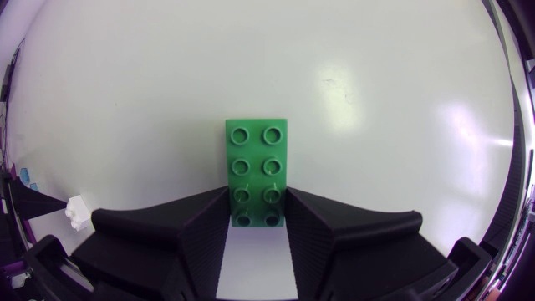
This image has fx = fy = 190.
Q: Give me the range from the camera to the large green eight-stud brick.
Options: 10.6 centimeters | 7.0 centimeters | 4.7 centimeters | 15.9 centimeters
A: 10.6 centimeters
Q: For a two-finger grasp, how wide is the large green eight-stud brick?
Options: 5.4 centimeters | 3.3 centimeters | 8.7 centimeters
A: 3.3 centimeters
